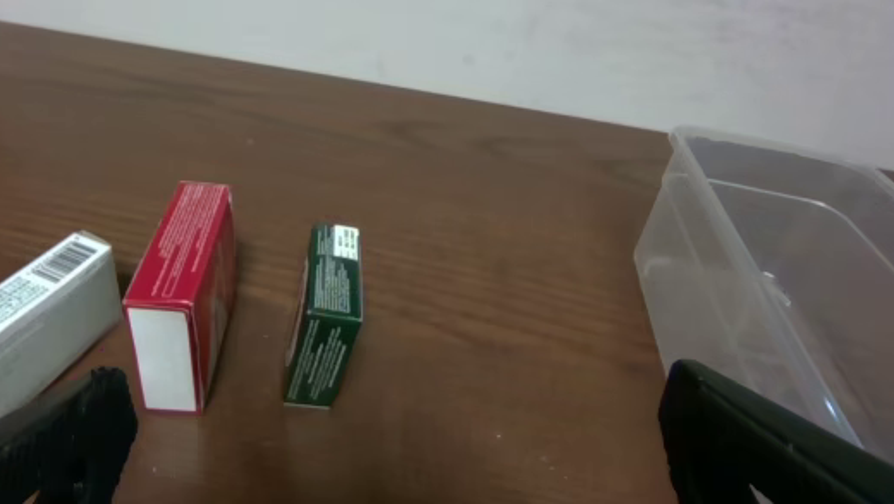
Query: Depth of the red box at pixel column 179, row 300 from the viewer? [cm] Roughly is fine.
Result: 22
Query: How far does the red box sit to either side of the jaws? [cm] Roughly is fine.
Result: left by 8
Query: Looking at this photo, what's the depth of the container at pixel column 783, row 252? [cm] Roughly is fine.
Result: 39
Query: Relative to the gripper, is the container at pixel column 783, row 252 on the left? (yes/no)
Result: no
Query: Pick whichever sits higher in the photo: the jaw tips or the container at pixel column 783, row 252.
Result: the container at pixel column 783, row 252
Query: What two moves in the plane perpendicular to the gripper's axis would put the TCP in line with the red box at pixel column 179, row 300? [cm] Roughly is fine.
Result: left by 8; down by 6
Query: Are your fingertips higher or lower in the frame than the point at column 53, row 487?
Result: higher
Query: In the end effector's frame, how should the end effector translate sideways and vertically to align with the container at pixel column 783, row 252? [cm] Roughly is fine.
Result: right by 28; down by 13
